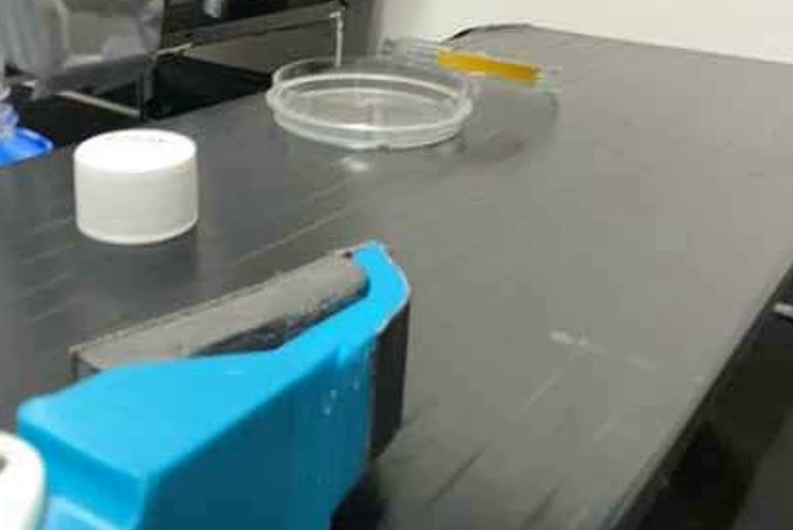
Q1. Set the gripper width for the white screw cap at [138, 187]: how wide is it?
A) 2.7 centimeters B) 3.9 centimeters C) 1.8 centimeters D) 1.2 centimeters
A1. B) 3.9 centimeters

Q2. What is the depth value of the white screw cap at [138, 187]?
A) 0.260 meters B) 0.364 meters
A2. A) 0.260 meters

